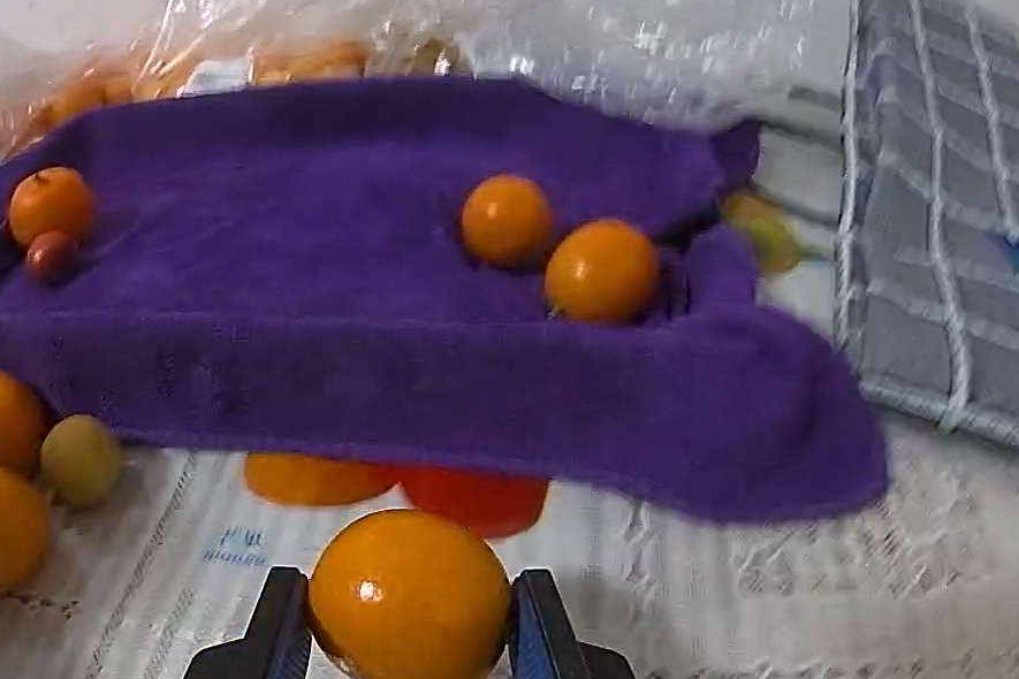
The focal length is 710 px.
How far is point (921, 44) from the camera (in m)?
0.255
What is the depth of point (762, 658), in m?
0.133
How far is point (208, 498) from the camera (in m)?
0.188
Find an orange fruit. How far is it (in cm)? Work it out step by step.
Position in the image: (411, 604)
Edge pixels: (319, 559), (502, 651)
Apparent span = √((502 − 319)² + (651 − 559)²) = 205 px
Actual span ≈ 3.3 cm
Distance = focal length × actual span ÷ apparent span = 710 × 3.3 ÷ 205 = 11.4 cm
